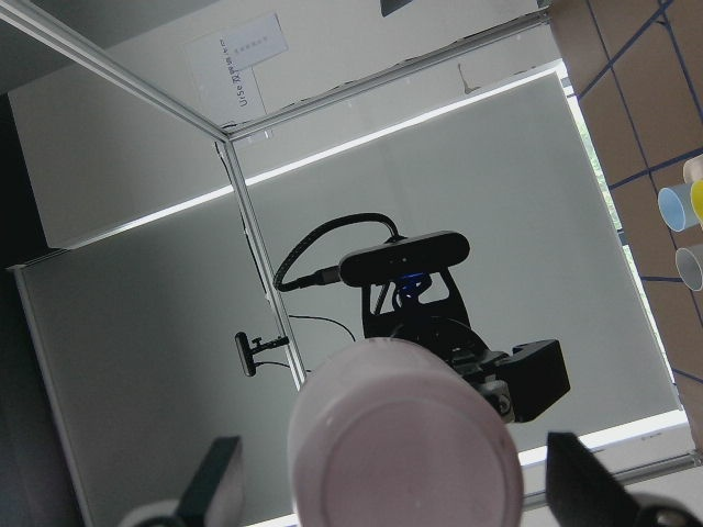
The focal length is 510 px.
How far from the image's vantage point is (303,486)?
0.16 meters

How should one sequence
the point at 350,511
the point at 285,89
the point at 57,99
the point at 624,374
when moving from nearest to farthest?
1. the point at 350,511
2. the point at 624,374
3. the point at 285,89
4. the point at 57,99

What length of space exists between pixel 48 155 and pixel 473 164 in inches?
87.65

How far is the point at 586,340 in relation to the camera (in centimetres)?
224.8

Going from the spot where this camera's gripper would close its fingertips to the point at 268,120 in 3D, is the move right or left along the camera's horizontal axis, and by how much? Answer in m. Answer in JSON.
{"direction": "left", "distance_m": 0.248}

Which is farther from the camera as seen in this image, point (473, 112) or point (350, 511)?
point (473, 112)

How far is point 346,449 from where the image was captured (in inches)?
6.20

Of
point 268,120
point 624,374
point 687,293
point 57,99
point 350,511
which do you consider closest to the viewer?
point 350,511

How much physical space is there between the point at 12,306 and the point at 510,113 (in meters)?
2.72

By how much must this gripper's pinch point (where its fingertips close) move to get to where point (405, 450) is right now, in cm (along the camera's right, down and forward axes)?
(0.4, 0.1, -0.1)

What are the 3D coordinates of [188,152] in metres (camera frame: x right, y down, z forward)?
(-0.840, -0.567, 2.595)

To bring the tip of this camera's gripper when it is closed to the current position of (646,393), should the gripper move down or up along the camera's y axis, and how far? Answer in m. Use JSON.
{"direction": "down", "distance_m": 0.505}

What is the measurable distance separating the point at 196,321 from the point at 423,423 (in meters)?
2.58

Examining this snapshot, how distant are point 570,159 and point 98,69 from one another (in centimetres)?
197.7

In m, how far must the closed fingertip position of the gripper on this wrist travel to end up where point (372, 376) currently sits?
0.02

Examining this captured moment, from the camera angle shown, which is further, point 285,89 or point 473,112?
point 285,89

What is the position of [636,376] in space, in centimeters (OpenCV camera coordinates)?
(122.5, 48.8, 220.9)

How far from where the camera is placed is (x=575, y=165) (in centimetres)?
226.0

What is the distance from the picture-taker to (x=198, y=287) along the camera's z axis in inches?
101.95

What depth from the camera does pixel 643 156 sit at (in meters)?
1.06

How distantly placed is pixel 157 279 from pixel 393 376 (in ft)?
8.77

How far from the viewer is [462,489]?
0.523ft

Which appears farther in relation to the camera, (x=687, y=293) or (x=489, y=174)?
(x=489, y=174)

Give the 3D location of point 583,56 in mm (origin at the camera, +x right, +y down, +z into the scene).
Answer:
(532, -480, 1179)

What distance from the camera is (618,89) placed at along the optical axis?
1.06 metres

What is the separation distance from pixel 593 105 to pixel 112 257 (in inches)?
93.43

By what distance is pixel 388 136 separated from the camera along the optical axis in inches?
94.88
